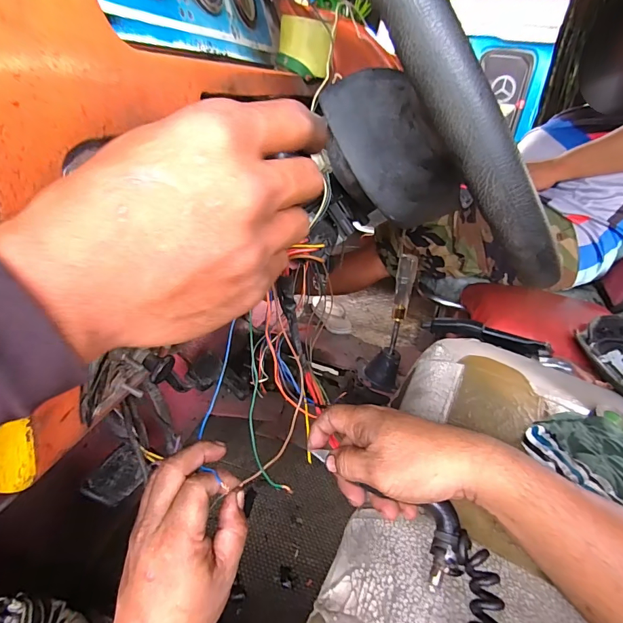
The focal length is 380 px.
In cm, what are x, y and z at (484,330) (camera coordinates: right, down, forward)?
(31.2, 3.4, 69.0)

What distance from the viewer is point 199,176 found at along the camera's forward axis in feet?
0.44

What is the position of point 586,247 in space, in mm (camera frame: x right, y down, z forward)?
(569, -133, 791)

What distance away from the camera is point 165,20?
29.2 cm

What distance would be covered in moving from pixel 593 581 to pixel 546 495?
0.06m

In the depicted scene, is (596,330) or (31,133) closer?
(31,133)

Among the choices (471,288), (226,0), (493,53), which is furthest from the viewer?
(493,53)

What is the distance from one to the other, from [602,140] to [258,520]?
3.117 feet

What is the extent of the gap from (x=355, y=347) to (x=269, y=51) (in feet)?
2.80

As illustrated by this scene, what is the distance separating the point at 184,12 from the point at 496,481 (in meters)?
0.44

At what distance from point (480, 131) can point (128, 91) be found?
0.19m

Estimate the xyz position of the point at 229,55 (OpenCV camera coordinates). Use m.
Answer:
(-0.079, -0.248, 0.370)

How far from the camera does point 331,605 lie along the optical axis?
0.32 metres

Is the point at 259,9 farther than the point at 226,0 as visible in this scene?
Yes

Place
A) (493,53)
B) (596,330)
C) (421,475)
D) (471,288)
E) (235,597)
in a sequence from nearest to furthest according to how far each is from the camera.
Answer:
(421,475) → (235,597) → (596,330) → (471,288) → (493,53)

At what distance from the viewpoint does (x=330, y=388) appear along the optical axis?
3.437 feet

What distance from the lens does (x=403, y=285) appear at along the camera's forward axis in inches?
33.41

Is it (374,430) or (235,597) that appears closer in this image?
(374,430)

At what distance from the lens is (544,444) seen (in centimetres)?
43.2

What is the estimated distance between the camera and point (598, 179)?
2.525 feet

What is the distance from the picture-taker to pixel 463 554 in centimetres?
29.0

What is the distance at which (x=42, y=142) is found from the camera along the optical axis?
173 millimetres

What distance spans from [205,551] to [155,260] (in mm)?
241
